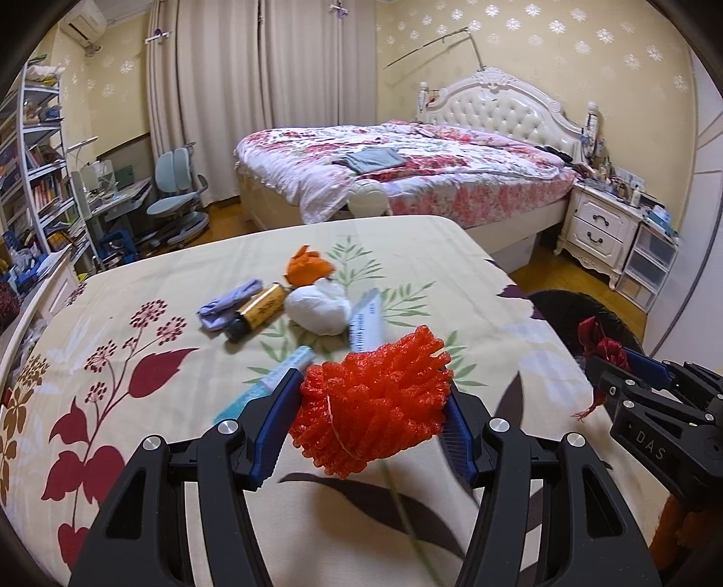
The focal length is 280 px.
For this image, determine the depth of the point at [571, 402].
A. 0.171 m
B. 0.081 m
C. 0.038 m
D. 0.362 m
A
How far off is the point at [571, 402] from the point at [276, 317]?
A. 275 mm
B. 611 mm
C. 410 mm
A
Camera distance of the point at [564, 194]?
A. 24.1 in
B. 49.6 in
B
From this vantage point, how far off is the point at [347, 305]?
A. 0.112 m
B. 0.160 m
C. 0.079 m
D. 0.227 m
D
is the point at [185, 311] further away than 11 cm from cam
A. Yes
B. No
A
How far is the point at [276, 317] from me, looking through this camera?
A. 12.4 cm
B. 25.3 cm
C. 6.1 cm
B
